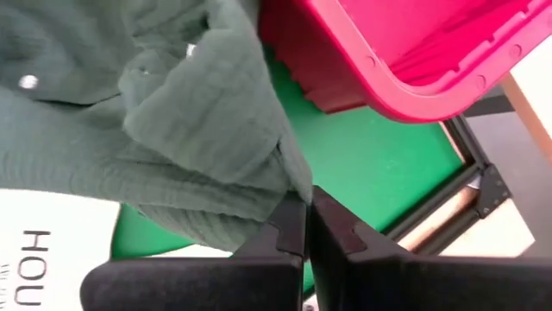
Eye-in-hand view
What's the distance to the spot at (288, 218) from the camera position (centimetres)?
7.6 cm
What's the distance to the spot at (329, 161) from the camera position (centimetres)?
38.0 cm
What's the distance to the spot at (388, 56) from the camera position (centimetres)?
36.7 cm
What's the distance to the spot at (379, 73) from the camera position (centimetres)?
17.0 cm
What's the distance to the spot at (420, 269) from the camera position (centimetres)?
3.5 cm
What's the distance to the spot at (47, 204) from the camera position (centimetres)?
31.8 cm
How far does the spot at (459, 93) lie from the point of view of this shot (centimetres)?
17.6 cm
